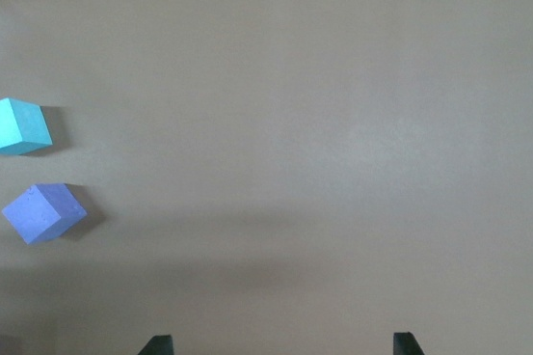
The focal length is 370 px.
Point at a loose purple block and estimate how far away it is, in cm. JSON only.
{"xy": [43, 211], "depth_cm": 50.7}
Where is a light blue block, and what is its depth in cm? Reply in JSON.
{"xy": [20, 126], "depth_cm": 50.5}
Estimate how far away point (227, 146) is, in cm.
55.7
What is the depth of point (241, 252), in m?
0.57
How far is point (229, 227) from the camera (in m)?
0.56
